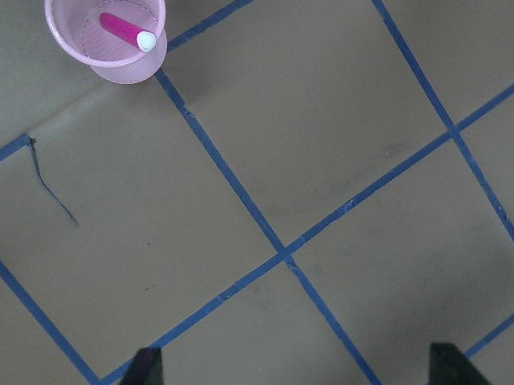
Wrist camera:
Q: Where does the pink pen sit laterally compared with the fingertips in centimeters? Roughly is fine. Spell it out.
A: left: eleven centimetres
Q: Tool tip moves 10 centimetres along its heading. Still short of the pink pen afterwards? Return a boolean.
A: true
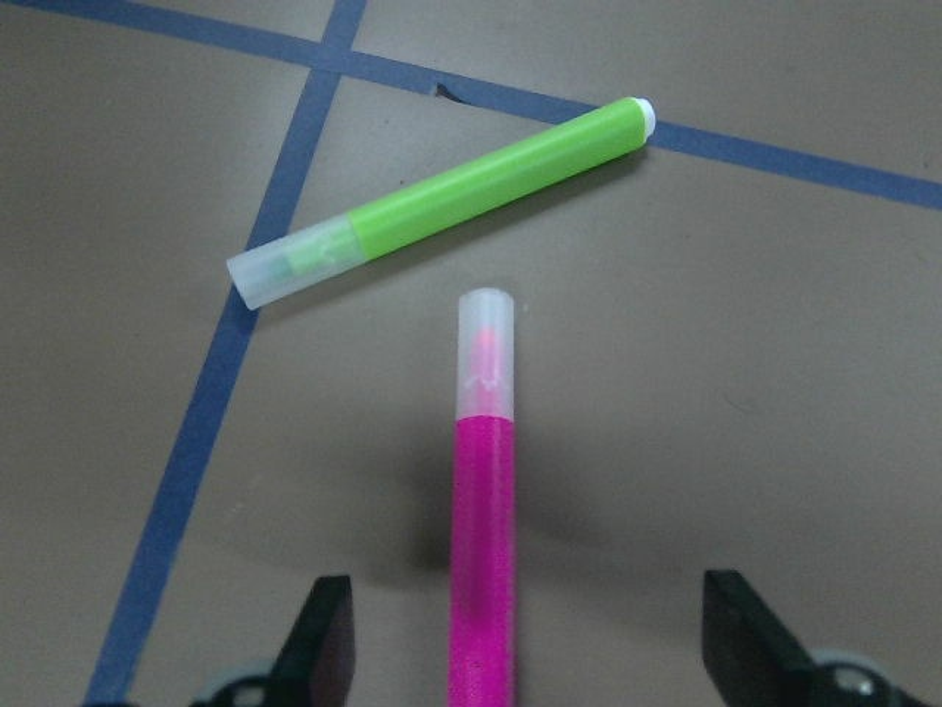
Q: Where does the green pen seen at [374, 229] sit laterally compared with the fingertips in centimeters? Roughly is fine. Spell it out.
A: left: four centimetres
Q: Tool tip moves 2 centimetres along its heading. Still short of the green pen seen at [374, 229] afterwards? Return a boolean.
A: true
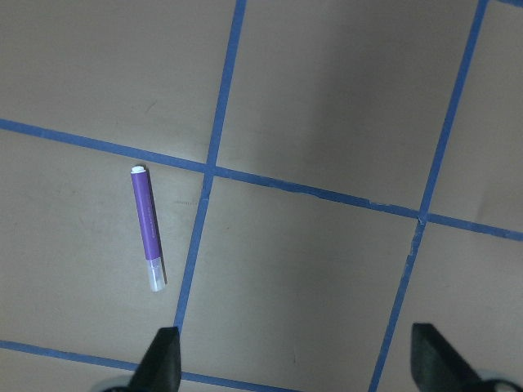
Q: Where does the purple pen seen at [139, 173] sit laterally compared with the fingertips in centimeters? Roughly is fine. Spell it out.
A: left: fourteen centimetres
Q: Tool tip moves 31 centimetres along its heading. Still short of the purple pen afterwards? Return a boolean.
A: false
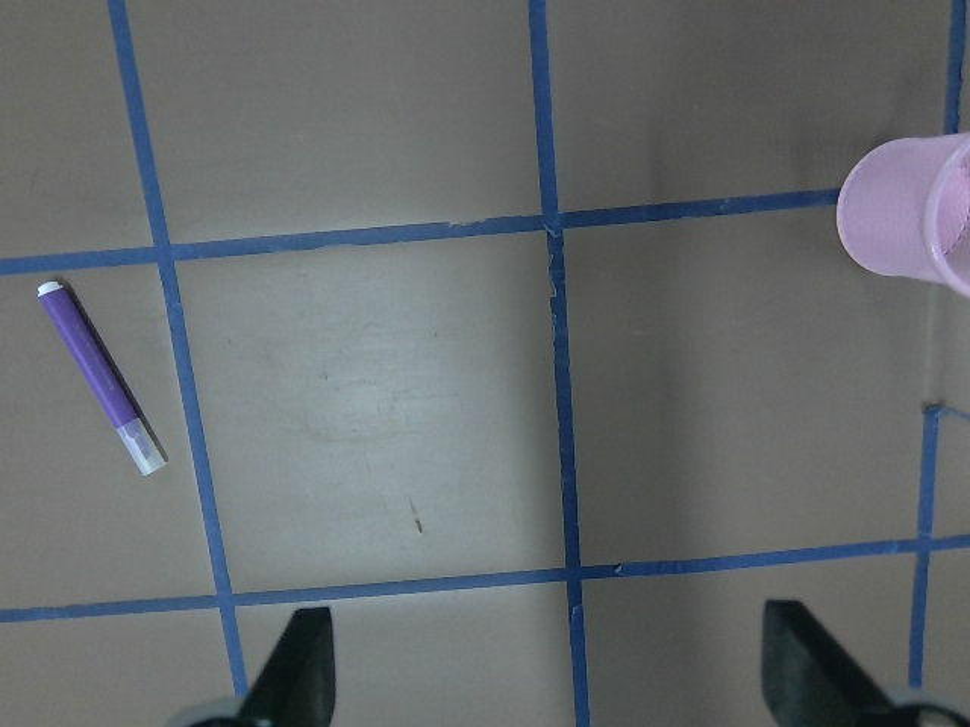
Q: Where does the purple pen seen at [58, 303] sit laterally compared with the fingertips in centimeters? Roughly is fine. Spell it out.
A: left: twenty-eight centimetres
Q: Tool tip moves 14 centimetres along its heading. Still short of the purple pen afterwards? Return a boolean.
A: true
